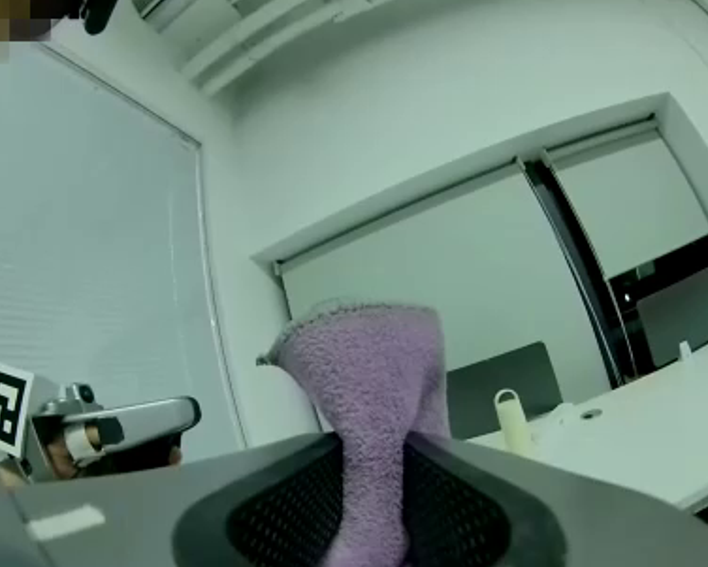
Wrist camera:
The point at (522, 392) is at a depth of 0.809m.
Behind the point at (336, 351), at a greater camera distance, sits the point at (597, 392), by 0.740m.
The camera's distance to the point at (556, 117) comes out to 0.923m.
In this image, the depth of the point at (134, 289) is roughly 0.835m.
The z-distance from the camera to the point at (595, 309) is 0.918m.
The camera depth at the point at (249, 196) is 1.469m.
